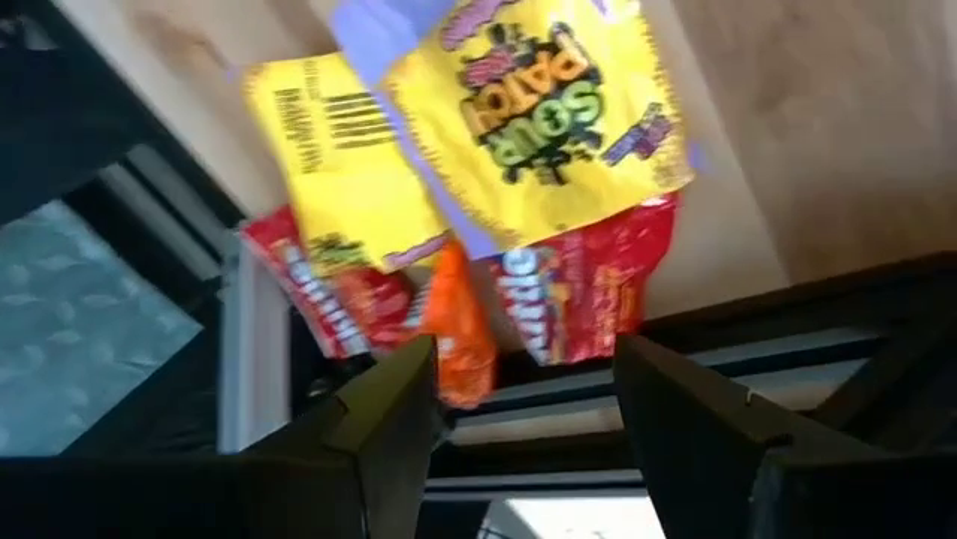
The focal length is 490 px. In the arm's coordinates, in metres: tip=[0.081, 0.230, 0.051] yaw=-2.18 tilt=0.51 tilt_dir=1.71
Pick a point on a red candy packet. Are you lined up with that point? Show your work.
Red candy packet: pixel (570, 279)
Where the gripper would land: (585, 238)
Offset right in the image ~ -0.003 m
Offset up in the image ~ -0.015 m
Image right, in the arm's axes = (cos(yaw), sin(yaw)) = (cos(-2.18), sin(-2.18)) = (-0.572, -0.820)
Image up, in the arm's axes = (-sin(yaw), cos(yaw)) = (0.820, -0.572)
Move = offset right * image right + offset up * image up = -0.003 * (-0.572, -0.820) + (-0.015) * (0.820, -0.572) = (-0.011, 0.011) m
Target = tip + move = (0.081, 0.230) + (-0.011, 0.011) = (0.070, 0.241) m
Distance to move = sqrt((-0.011)**2 + 0.011**2) = 0.016 m
Lined up (within 0.02 m)? 0.016 < 0.02, so yes
